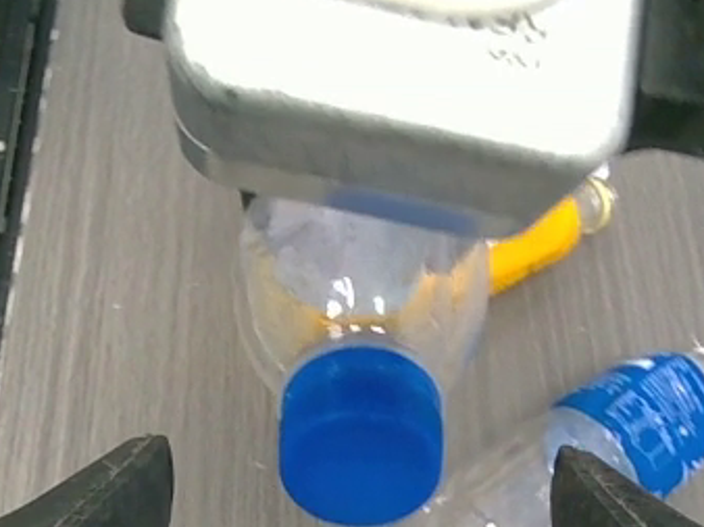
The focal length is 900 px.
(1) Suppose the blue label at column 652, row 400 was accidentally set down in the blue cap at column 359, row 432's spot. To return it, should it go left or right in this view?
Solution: Right.
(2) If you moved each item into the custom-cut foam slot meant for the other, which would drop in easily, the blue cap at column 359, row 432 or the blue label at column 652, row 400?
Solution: The blue cap.
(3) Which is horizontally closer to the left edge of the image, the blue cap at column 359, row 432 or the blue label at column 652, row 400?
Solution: The blue cap.
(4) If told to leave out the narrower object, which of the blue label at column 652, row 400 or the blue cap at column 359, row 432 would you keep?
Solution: The blue label.
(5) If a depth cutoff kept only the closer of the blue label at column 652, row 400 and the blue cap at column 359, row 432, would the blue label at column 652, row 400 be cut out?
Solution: Yes.
